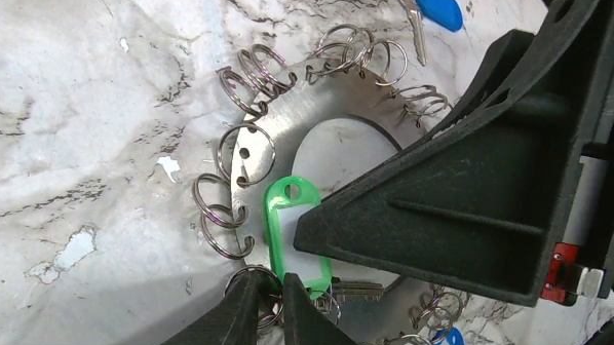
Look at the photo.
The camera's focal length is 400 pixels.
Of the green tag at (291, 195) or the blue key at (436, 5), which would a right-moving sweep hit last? The blue key.
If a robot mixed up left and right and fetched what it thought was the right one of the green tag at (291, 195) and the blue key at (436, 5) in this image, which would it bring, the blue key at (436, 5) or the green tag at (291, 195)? The green tag.
